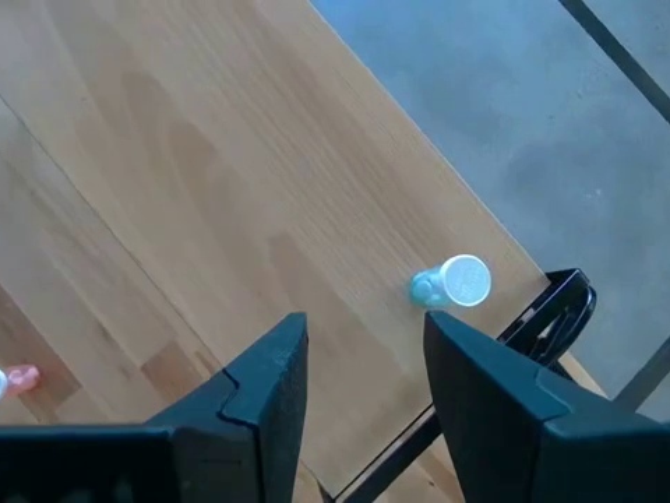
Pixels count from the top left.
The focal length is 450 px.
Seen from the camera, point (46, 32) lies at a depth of 0.28 m.
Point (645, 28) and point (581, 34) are 0.26 m apart.
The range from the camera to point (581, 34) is 1.50 m.
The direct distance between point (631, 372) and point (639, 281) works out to 0.28 m.
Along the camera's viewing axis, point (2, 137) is 0.41 m out.
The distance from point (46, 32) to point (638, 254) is 1.59 m.
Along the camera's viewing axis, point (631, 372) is 1.33 m out.
